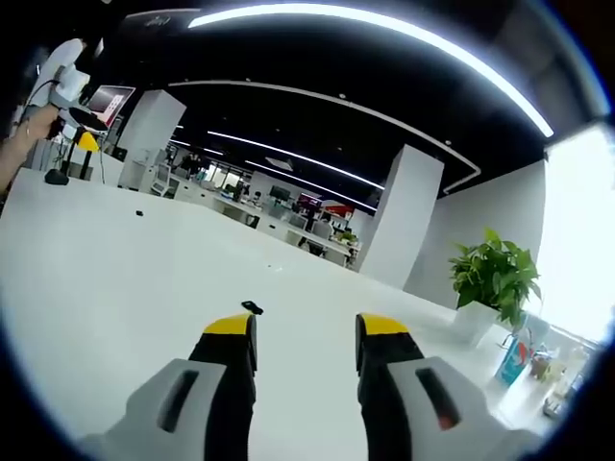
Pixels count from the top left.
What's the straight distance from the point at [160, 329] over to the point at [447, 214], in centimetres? 358.2 centimetres
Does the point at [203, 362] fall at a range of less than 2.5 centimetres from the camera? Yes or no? no
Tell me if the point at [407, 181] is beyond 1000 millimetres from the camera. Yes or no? yes
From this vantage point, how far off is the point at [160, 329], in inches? 5.5 inches
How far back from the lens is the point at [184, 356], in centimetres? 12.6 centimetres
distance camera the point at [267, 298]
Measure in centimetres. 33.4 centimetres
